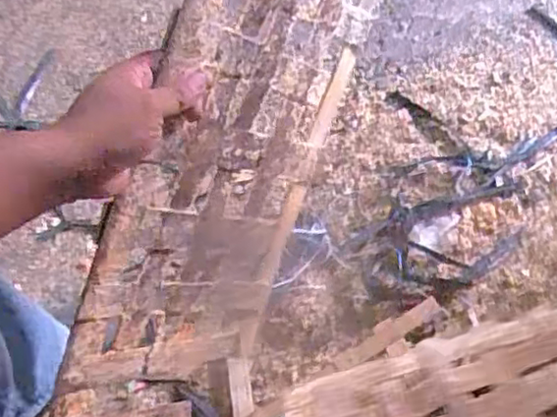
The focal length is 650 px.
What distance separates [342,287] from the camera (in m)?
0.94

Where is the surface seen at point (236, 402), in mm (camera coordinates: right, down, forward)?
(-50, 243, 859)

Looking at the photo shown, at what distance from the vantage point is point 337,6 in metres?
0.61

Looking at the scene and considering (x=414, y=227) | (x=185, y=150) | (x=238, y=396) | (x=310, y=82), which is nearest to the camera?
(x=185, y=150)

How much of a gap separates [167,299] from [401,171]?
0.53 meters

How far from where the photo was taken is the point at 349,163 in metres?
1.04

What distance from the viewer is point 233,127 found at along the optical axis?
58.5 cm

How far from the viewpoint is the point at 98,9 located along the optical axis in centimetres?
129.2

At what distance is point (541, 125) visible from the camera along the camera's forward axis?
3.392 ft

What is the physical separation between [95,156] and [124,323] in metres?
0.18

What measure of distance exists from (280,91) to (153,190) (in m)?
0.15

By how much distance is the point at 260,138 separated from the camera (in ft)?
2.00

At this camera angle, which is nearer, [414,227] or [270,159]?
[270,159]

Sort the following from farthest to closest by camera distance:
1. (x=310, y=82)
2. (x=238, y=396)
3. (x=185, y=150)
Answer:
(x=238, y=396), (x=310, y=82), (x=185, y=150)

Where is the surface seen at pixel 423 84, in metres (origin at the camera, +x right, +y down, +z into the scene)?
(0.259, -0.221, 1.111)

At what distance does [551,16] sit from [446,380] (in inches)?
29.16

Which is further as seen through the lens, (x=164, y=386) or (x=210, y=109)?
(x=164, y=386)

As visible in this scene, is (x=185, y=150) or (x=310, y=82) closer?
(x=185, y=150)

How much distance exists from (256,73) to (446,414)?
1.453ft

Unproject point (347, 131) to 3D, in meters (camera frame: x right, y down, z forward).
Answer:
(0.118, -0.131, 1.074)

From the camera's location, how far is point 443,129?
41.68 inches

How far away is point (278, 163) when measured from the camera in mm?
637

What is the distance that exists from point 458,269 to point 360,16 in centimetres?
43.1
